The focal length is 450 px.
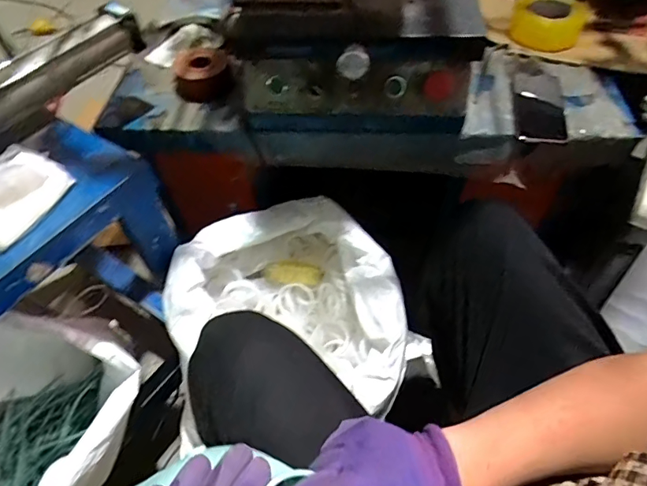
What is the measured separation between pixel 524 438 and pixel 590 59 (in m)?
0.702

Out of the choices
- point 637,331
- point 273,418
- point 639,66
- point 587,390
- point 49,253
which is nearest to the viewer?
point 587,390

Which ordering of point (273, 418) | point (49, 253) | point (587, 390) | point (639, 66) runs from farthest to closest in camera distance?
point (639, 66) > point (49, 253) > point (273, 418) > point (587, 390)

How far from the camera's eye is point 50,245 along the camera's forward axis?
527 millimetres

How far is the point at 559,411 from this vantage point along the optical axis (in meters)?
0.363

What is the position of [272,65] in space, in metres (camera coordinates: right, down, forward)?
(-0.079, -0.273, 0.696)

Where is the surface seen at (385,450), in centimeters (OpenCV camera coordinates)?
(4.5, 14.9, 32.5)

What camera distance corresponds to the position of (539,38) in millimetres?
801

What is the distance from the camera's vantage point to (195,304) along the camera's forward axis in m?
0.651

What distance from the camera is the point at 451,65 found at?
2.144 ft

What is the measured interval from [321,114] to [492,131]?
0.274 metres

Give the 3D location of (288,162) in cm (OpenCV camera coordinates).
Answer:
(-6.4, -14.5, 81.1)

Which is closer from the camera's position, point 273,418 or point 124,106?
point 273,418

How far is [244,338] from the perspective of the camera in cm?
50.1

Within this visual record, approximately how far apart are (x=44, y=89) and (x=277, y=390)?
1.713 feet

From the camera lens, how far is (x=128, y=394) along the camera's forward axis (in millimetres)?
676

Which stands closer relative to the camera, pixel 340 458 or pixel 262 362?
pixel 340 458

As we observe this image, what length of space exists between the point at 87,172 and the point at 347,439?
47.2cm

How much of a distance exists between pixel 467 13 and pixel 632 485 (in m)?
0.696

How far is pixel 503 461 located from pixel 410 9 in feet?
1.861

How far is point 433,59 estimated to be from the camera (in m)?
0.651

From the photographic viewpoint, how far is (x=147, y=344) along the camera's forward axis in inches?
48.26

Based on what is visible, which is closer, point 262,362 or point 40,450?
point 262,362
